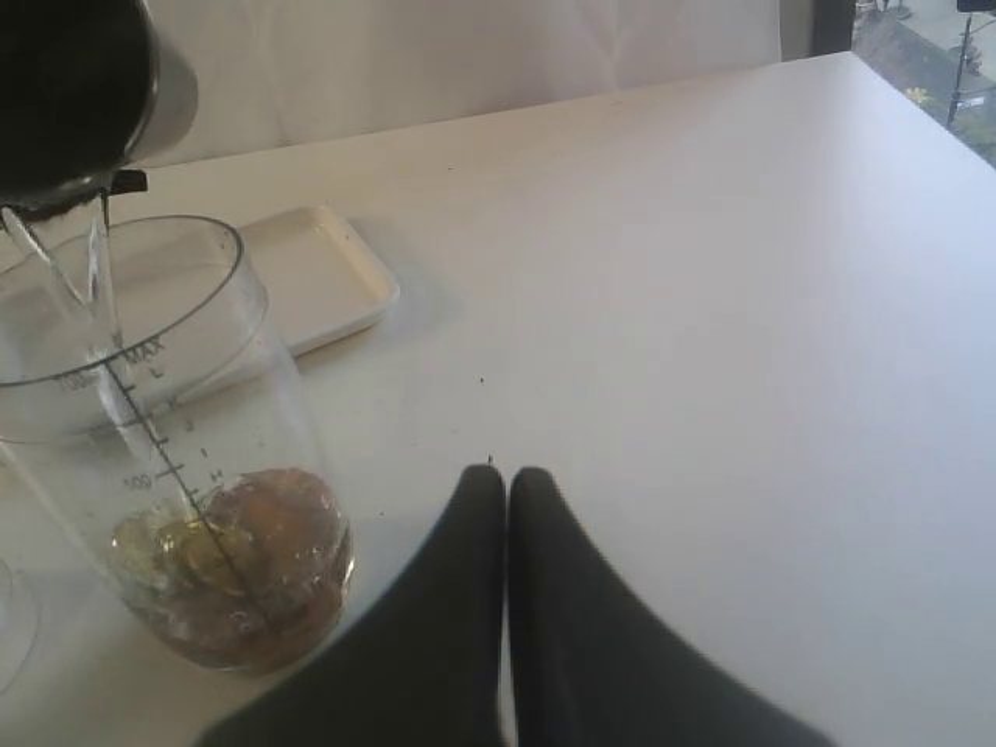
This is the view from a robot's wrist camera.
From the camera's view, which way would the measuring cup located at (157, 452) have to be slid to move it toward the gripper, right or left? right
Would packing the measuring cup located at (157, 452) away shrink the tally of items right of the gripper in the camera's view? no
